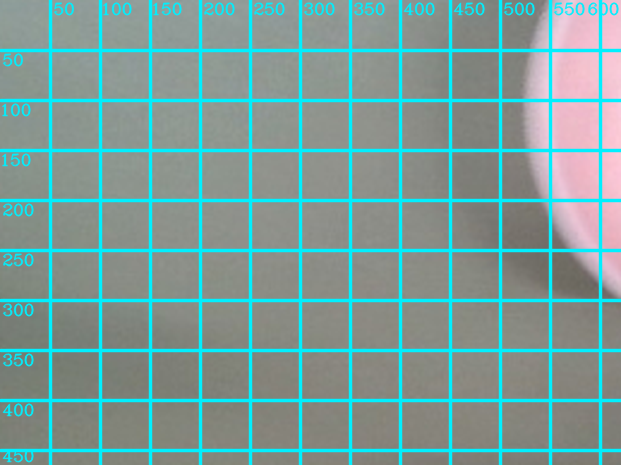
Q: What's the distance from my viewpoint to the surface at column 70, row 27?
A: ~35.1 cm
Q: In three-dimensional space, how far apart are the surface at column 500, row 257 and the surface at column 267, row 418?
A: ~10.9 cm
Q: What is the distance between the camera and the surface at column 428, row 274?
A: ~33.3 cm
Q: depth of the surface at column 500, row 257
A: ~32.6 cm
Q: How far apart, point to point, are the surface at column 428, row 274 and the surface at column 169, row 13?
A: ~12.6 cm
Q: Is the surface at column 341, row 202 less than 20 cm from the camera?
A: no
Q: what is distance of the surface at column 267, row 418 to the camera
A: ~35.8 cm
